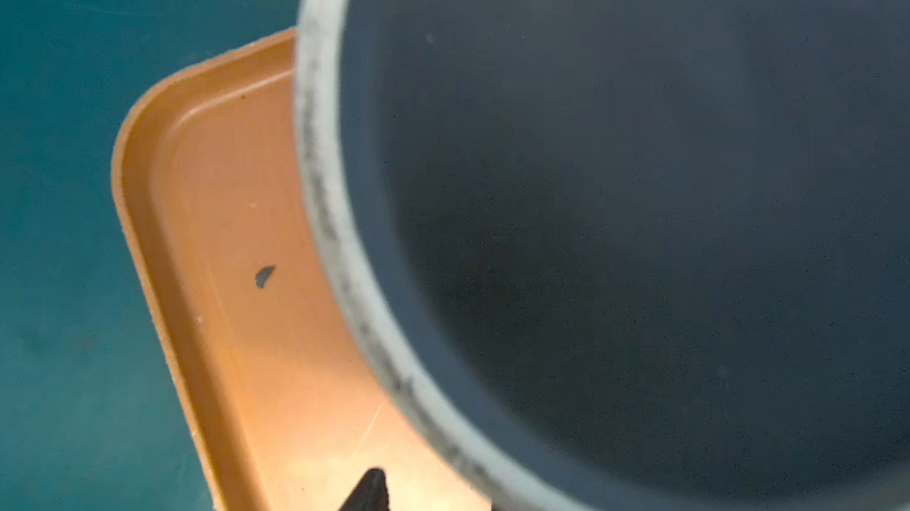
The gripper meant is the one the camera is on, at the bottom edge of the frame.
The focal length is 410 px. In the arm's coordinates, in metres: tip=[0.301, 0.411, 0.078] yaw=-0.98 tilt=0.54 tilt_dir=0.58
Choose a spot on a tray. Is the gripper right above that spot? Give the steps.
Tray: pixel (292, 415)
Where the gripper would land: (472, 407)
Offset right in the picture: about -0.067 m
Offset up in the picture: about -0.002 m
Picture right, in the arm's axes = (cos(yaw), sin(yaw)) = (cos(-0.98), sin(-0.98)) = (0.557, -0.830)
Picture up, in the arm's axes = (-sin(yaw), cos(yaw)) = (0.830, 0.557)
Move = offset right * picture right + offset up * picture up = -0.067 * (0.557, -0.830) + (-0.002) * (0.830, 0.557) = (-0.039, 0.054) m
Goal = tip + move = (0.301, 0.411) + (-0.039, 0.054) = (0.262, 0.465) m
Distance to move = sqrt((-0.039)^2 + 0.054^2) = 0.067 m
Lined up (within 0.02 m)? 0.067 >= 0.02, so no
